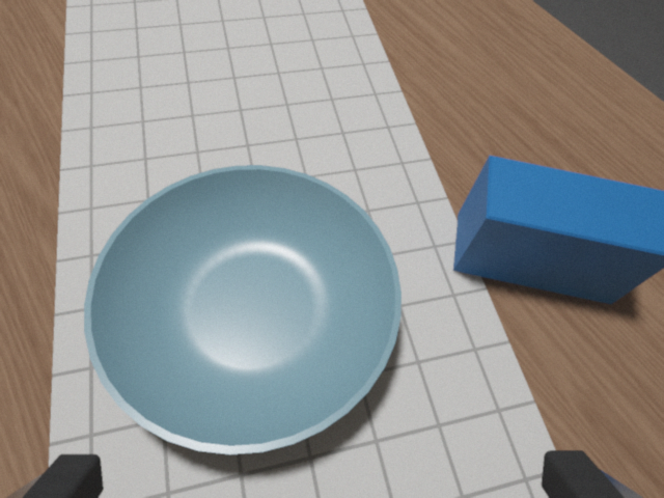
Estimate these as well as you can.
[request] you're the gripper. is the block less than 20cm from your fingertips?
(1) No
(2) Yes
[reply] (2)
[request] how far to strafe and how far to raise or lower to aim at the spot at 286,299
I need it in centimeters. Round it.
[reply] Left: 2cm, then up: 0cm.
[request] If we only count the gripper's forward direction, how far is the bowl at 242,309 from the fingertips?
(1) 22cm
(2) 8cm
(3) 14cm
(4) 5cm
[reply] (3)
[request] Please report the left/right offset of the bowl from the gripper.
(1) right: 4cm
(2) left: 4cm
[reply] (2)
